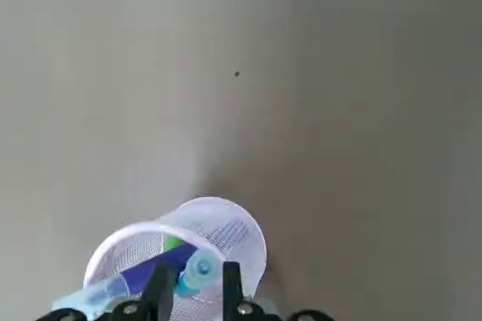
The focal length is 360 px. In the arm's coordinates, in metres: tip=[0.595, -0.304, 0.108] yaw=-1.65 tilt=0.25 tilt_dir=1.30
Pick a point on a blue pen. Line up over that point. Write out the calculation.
Blue pen: pixel (194, 269)
Where the gripper would land: (208, 267)
Error right in the picture ≈ -0.007 m
Error up in the picture ≈ -0.002 m
Picture right, in the arm's axes = (cos(yaw), sin(yaw)) = (cos(-1.65), sin(-1.65)) = (-0.079, -0.997)
Picture up, in the arm's axes = (-sin(yaw), cos(yaw)) = (0.997, -0.079)
Move = error right × picture right + error up × picture up = -0.007 × (-0.079, -0.997) + (-0.002) × (0.997, -0.079) = (-0.001, 0.007) m
Target = tip + move = (0.595, -0.304) + (-0.001, 0.007) = (0.594, -0.297) m
Length of the move = √((-0.001)² + 0.007²) = 0.007 m
Lined up already (within 0.02 m)? 0.007 < 0.02, so yes
